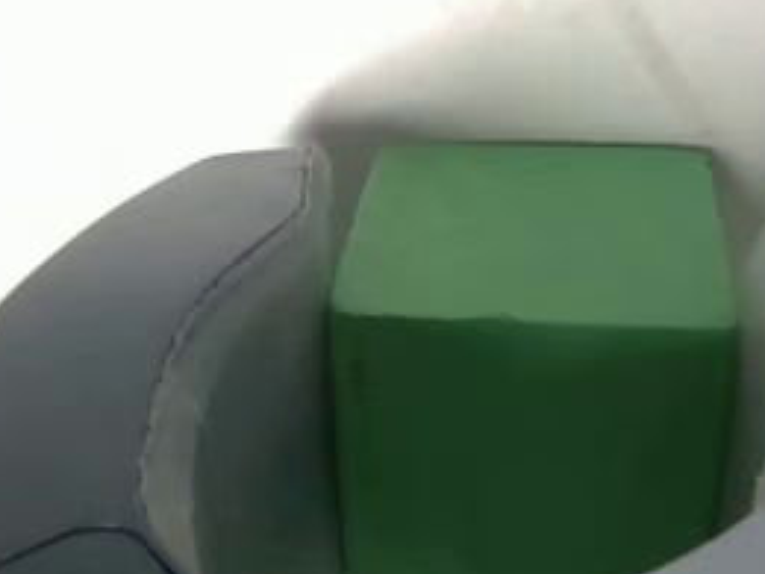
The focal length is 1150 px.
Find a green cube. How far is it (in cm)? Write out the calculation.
Pixel: (534, 295)
Opposite edges: (333, 375), (734, 375)
Size in pixels = 734 - 333 = 401 px
Real size ≈ 3.9 cm
Distance = focal length * real size / size in pixels = 1150 * 3.9 / 401 = 11.2 cm
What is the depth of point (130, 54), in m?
0.151
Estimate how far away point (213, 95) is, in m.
0.152
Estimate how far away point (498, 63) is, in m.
0.142
